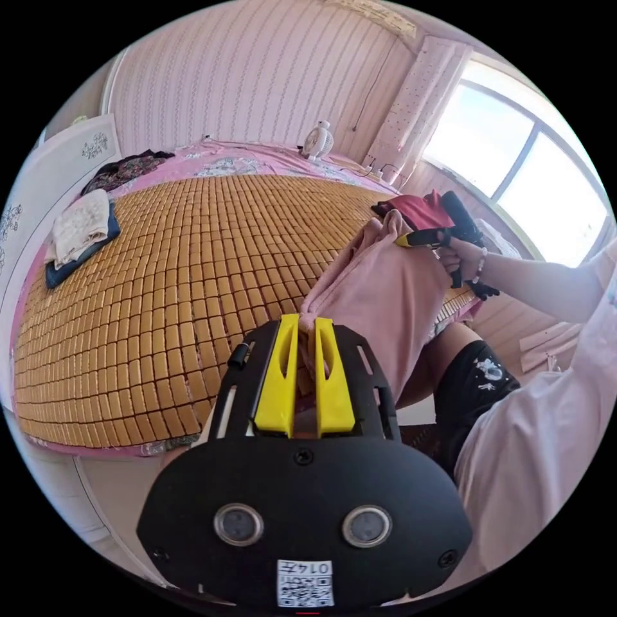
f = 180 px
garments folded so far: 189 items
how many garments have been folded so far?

189 items

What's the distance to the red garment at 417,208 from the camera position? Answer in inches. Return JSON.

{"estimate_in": 22.1}

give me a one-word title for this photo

laundry

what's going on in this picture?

someone in a bright bedroom is handling a pink piece of fabric with grippers over a bed covered by a brown tiled mat.

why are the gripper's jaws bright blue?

they're actually yellow, not blue.

